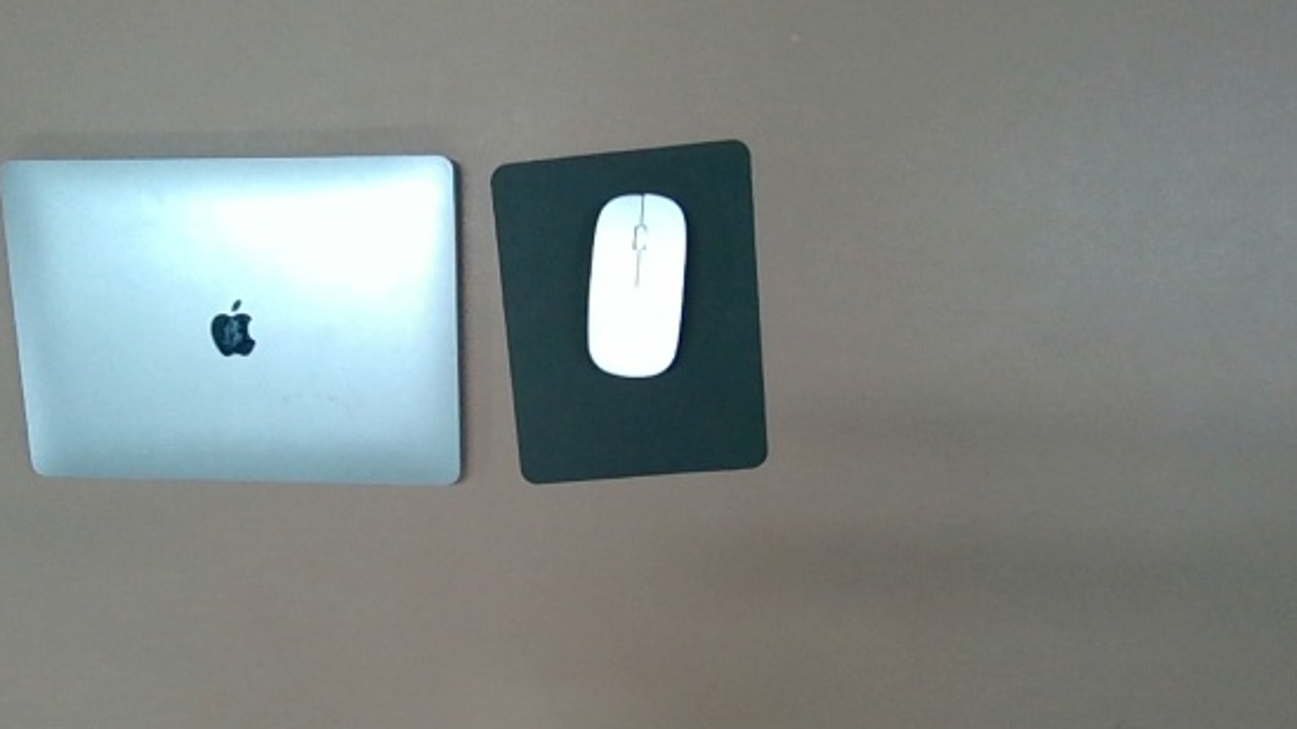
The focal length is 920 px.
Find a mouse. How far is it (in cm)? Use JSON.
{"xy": [635, 300], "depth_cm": 57.9}
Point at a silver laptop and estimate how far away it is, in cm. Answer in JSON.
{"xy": [232, 317], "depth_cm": 60.3}
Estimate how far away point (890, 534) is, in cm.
61.0
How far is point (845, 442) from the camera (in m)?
0.600
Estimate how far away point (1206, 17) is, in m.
0.537
